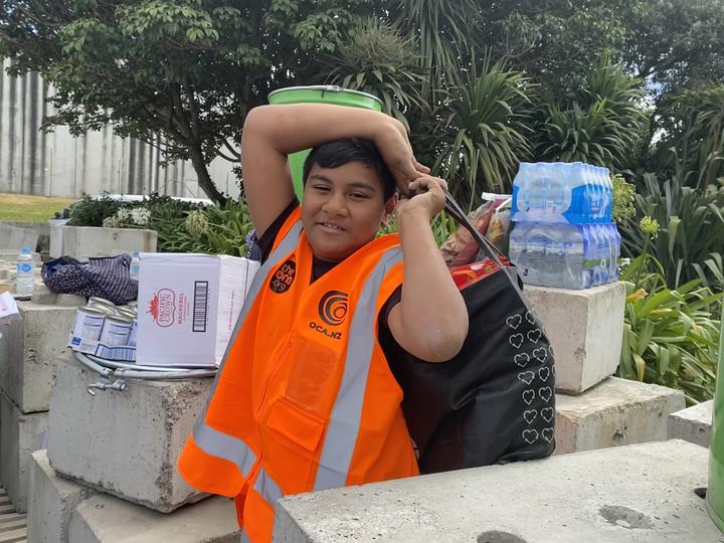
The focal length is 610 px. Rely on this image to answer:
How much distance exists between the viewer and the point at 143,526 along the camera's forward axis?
213 centimetres

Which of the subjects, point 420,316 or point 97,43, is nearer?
point 420,316

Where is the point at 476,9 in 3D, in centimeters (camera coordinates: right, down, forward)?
(182, -417, 966)

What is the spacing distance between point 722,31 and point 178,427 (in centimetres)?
1602

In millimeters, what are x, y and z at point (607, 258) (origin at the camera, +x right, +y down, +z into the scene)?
(1363, -70, 3369)

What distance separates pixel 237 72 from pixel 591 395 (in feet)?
27.5

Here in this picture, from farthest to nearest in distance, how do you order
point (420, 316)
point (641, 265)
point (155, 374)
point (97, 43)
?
point (97, 43), point (641, 265), point (155, 374), point (420, 316)

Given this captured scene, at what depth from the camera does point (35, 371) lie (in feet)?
11.4

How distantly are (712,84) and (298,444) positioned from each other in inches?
495

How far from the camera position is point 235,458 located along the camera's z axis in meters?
1.64

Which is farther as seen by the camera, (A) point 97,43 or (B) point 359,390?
(A) point 97,43

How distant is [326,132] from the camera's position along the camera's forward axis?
1609mm

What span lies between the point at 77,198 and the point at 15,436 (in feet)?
70.2

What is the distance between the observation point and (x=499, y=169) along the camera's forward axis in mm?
7676

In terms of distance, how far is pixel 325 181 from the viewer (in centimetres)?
154

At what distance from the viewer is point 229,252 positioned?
663cm

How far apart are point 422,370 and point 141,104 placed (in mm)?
10169

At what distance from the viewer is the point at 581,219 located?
9.94 ft

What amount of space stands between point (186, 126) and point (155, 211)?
225 cm

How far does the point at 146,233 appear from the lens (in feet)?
24.4

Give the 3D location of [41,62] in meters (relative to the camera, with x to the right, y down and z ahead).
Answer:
(-5.69, -3.71, 10.79)

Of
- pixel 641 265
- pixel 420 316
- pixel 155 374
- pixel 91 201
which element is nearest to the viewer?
pixel 420 316

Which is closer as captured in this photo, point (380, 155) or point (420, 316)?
point (420, 316)
